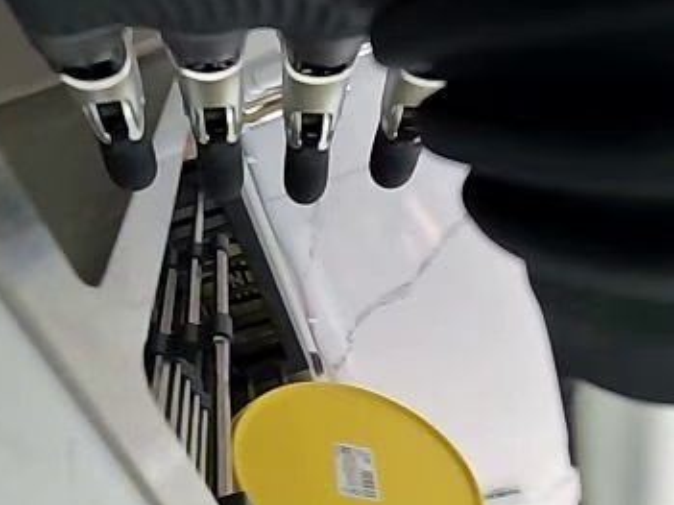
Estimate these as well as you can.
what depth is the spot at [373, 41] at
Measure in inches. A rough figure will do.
~3 in.

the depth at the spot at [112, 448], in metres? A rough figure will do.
~0.10 m.

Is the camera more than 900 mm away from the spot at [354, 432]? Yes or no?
No.

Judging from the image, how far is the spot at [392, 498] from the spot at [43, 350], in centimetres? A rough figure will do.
~36 cm.

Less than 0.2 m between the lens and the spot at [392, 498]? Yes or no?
No.

